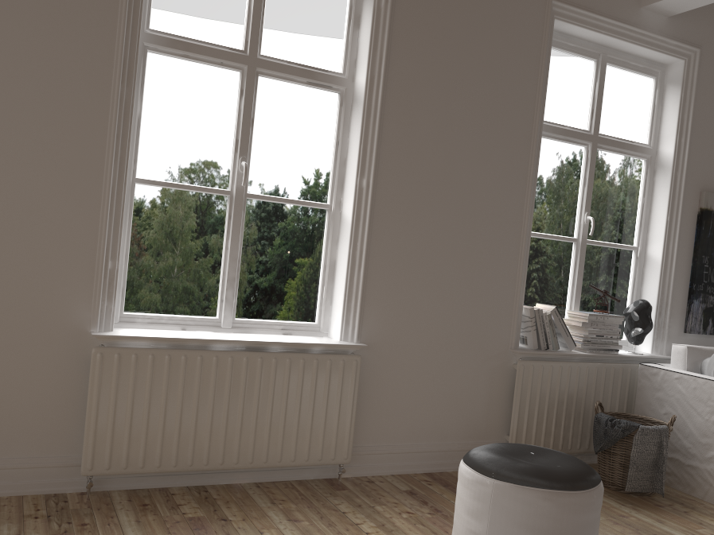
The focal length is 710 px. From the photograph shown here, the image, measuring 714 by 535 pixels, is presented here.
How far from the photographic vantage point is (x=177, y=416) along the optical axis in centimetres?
303

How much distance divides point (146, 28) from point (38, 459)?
1.88 metres

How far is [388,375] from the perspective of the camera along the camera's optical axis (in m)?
3.56

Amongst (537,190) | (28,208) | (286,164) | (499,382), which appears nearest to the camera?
(28,208)

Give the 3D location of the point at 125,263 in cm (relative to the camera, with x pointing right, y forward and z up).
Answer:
(-103, 316, 2)

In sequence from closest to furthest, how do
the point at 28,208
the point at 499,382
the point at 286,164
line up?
the point at 28,208 → the point at 286,164 → the point at 499,382

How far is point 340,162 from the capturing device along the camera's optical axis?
3565 millimetres

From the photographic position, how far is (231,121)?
335 cm

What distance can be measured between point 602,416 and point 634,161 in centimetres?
173

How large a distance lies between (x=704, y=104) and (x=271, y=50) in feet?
9.17

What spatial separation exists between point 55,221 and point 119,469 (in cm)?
105

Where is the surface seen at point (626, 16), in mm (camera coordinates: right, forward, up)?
(1567, 4107, 1464)

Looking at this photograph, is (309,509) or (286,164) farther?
(286,164)

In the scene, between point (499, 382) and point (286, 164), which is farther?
point (499, 382)

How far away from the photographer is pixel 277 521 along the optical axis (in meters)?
2.81

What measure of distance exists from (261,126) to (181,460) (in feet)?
5.20

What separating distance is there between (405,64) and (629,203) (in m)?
1.89

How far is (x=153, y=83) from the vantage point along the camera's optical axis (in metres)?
3.19

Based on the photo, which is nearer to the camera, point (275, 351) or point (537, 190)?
point (275, 351)

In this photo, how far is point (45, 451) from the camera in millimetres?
2883

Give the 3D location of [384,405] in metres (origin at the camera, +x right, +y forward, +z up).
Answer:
(0.14, 3.56, -0.70)

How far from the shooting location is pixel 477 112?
146 inches

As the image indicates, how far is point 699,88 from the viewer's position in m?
4.40
